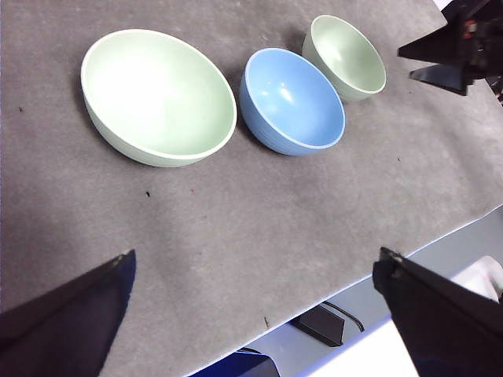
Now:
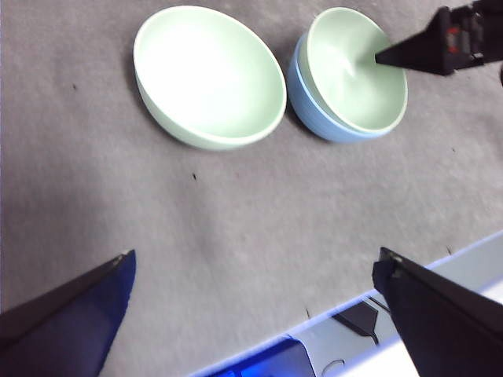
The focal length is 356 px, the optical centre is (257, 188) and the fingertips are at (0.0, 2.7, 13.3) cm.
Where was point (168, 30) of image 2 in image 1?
[117, 52]
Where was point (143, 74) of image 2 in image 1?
[91, 95]
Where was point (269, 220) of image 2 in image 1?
[225, 233]
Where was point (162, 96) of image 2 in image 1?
[113, 117]
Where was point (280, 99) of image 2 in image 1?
[231, 116]
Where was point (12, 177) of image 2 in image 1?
out of view
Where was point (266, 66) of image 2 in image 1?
[215, 85]
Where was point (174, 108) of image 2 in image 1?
[126, 128]
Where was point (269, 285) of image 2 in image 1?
[227, 297]
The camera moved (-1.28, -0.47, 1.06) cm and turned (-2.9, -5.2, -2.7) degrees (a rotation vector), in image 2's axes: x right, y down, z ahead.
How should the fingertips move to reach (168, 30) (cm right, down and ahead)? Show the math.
Same point in image 1: (117, 52)
Lens distortion: small, but the parallax is too slight for a reliable depth
Depth by eye: about 31.9 cm
Right of the camera = (x - centre x) * depth / focal length = (168 - 257) * 31.9 / 356 = -8.0 cm
Down from the camera = (y - centre y) * depth / focal length = (30 - 188) * 31.9 / 356 = -14.2 cm
Offset = (right, down, depth) - fingertips = (-8.0, -14.2, 31.9) - (0.0, 2.7, 13.3) = (-8.0, -16.9, 18.6) cm
Between the fingers? no
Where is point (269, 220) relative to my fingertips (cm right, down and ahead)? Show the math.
Same point in image 1: (225, 233)
Lens distortion: small
With the camera's turn undone = (225, 233) rotated by (2.9, 5.2, 2.7) degrees = (256, 214)
Parallax in x = 256 - 269 = -13 px
Pixels from centre = 256 - 257 = -1 px
Depth = (focal length * move right - pixels from centre * move ahead) / parallax = (356 * (-1.28) - (-1) * 1.06) / (-13) = (-455.68 - (-1.06)) / (-13) = -454.62 / (-13) = 35.0 cm
Right of the camera = (x - centre x) * depth / focal length = (269 - 257) * 35.0 / 356 = 1.2 cm
Down from the camera = (y - centre y) * depth / focal length = (220 - 188) * 35.0 / 356 = 3.1 cm
Offset = (right, down, depth) - fingertips = (1.2, 3.1, 35.0) - (0.0, 2.7, 13.3) = (1.2, 0.4, 21.7) cm
Between the fingers? no
